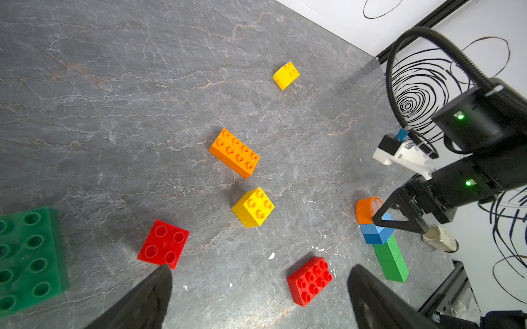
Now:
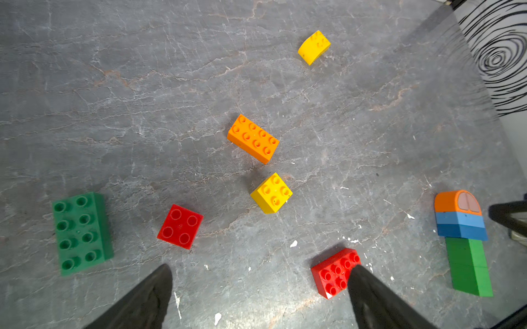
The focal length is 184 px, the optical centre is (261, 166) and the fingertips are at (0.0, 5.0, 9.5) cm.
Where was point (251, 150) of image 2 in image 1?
[234, 164]
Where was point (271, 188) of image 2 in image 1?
[257, 202]
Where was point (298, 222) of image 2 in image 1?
[275, 234]
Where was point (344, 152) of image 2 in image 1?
[311, 170]
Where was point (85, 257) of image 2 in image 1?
[34, 290]
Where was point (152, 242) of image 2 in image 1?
[122, 265]
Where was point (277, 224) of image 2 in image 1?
[257, 237]
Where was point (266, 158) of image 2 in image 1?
[248, 172]
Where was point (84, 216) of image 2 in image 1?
[34, 238]
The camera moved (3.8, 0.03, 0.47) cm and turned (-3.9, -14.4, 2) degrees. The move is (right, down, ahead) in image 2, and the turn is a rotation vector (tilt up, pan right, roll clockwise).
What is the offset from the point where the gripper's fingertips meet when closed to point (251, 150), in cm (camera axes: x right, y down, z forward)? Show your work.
Match in image 1: (234, 164)
Lens distortion: small
With the camera's turn undone = (234, 164) rotated by (3.9, 14.4, -2) degrees = (280, 152)
Shift in x = 280 - 251 = 29 px
Pixels from centre = 280 - 261 = 19 px
Depth = (focal length · move right - pixels from centre · move ahead) / shift = (184 · 3.8 - 19 · 0.47) / 29 = (699.2 - 8.93) / 29 = 690.27 / 29 = 23.8 cm
Right of the camera = (x - centre x) · depth / focal length = (251 - 261) · 23.8 / 184 = -1.3 cm
Down from the camera = (y - centre y) · depth / focal length = (150 - 166) · 23.8 / 184 = -2.1 cm
Offset = (right, down, depth) - fingertips = (-1.3, -2.1, 23.8) - (0.0, 5.0, 9.5) = (-1.3, -7.1, 14.3) cm
Between the fingers? no
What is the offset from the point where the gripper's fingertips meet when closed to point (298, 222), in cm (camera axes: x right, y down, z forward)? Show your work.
Match in image 1: (275, 234)
Lens distortion: small
With the camera's turn undone = (275, 234) rotated by (3.9, 14.4, -2) degrees = (325, 222)
Shift in x = 325 - 298 = 27 px
Pixels from centre = 325 - 261 = 64 px
Depth = (focal length · move right - pixels from centre · move ahead) / shift = (184 · 3.8 - 64 · 0.47) / 27 = (699.2 - 30.08) / 27 = 669.12 / 27 = 24.8 cm
Right of the camera ≈ 5.0 cm
Down from the camera ≈ 7.0 cm
Offset = (right, down, depth) - fingertips = (5.0, 7.0, 24.8) - (0.0, 5.0, 9.5) = (5.0, 2.0, 15.3) cm
Between the fingers? no
